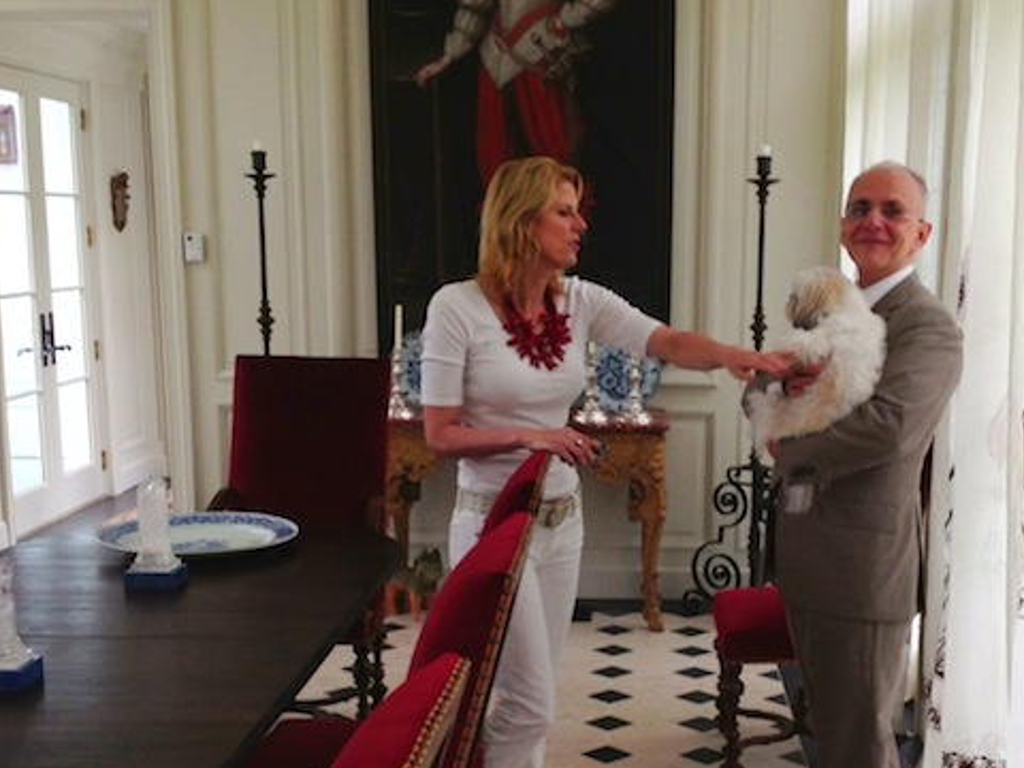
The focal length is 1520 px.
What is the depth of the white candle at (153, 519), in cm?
303.3
